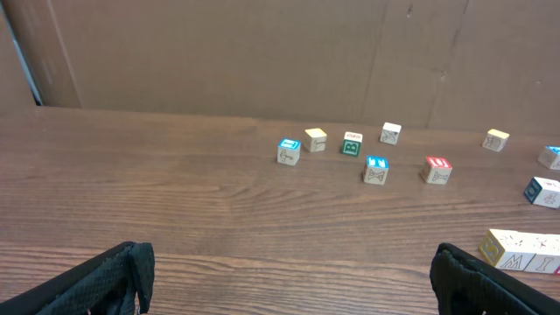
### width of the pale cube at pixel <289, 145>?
3.4 centimeters

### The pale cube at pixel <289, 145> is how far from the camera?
44.6 centimeters

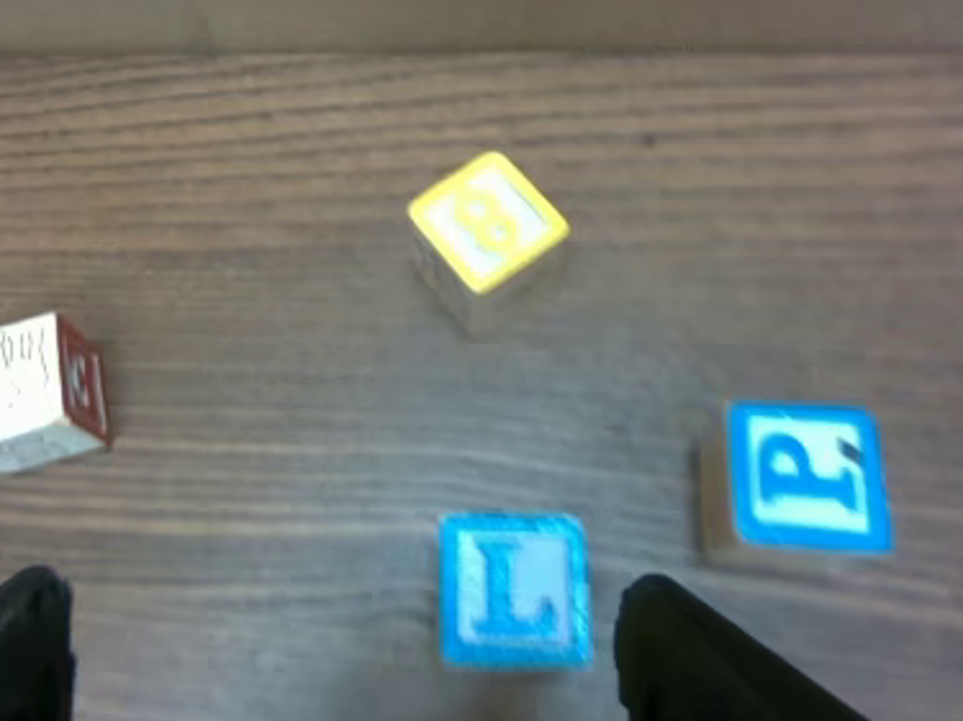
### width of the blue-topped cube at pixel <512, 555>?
3.0 centimeters

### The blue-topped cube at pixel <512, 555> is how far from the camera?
17.4 centimeters

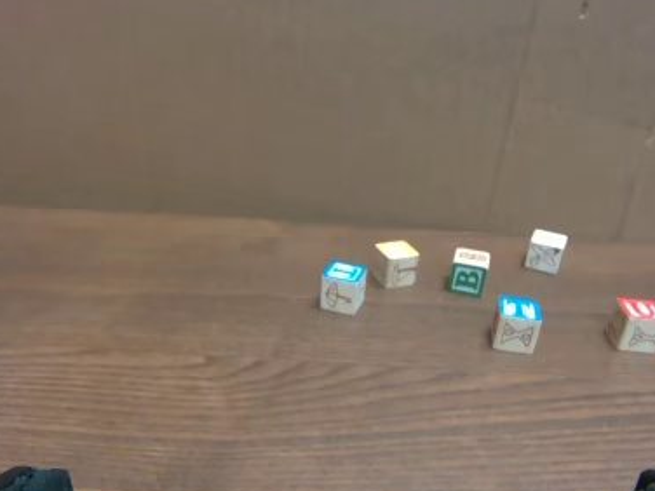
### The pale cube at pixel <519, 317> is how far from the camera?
40.8 centimeters

